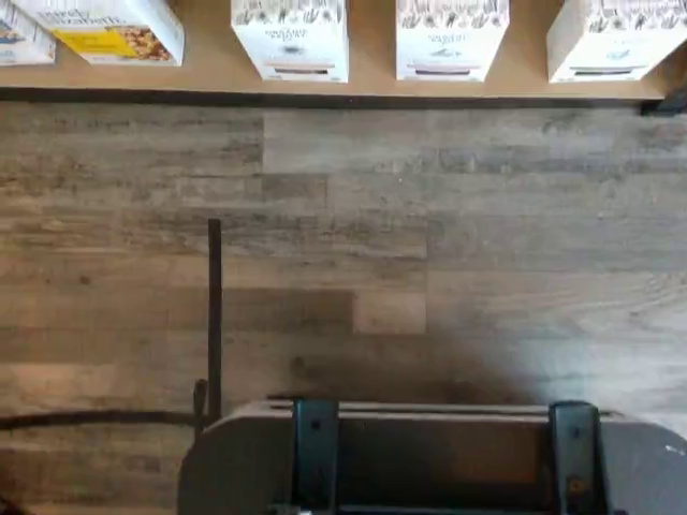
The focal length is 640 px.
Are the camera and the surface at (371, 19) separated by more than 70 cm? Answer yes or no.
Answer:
Yes.
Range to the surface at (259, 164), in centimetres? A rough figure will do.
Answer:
97 cm.
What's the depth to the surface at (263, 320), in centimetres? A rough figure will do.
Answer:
96 cm.
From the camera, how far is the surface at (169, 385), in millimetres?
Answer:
961 mm.
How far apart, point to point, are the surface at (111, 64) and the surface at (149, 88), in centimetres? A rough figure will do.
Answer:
6 cm.
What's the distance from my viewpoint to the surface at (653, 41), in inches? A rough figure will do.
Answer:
29 in.
